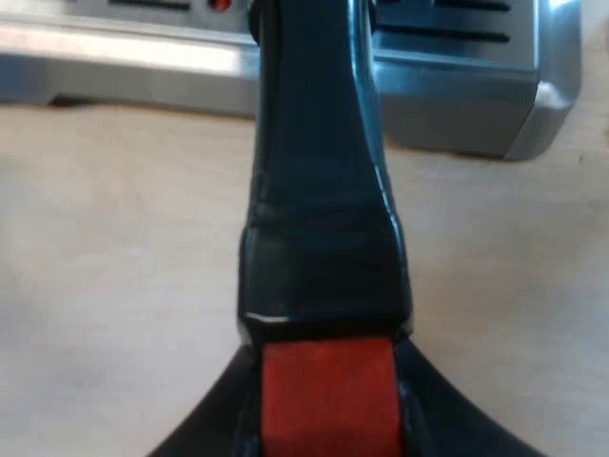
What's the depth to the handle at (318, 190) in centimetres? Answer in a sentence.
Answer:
The camera is separated from the handle at (318, 190) by 9.4 centimeters.
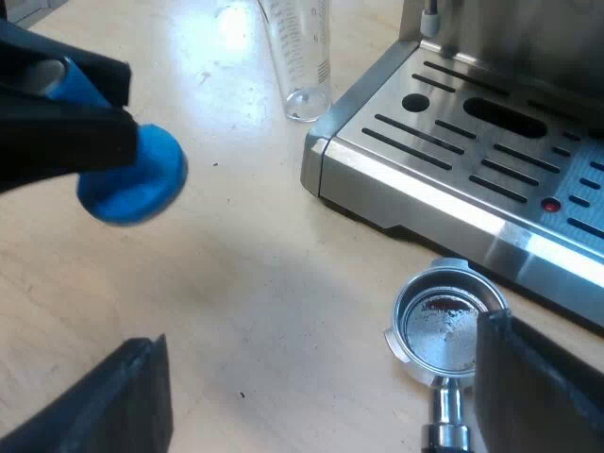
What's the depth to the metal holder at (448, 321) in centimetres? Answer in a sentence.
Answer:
The camera is separated from the metal holder at (448, 321) by 31.3 centimeters.
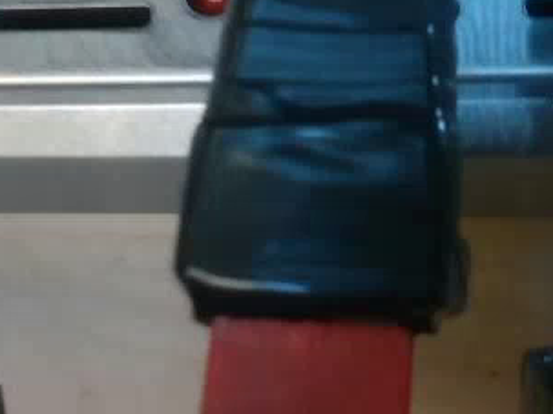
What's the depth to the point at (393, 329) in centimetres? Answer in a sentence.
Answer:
The camera is separated from the point at (393, 329) by 10.2 centimeters.
